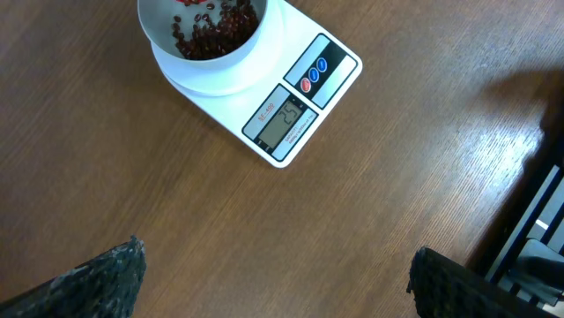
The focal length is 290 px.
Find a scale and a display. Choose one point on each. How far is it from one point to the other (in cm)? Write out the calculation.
Scale: pixel (273, 95), depth ≈ 31.1 cm
Display: pixel (286, 116), depth ≈ 31.2 cm
Offset in the image plane ≈ 2.6 cm
Depth offset = 31.2 − 31.1 = 0.1 cm
Distance = √(offset in the image plane² + depth offset²) = √(2.6² + 0.1²) = 2.6 cm
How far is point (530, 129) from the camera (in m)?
0.317
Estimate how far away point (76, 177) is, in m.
0.335
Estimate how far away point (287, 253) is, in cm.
31.4
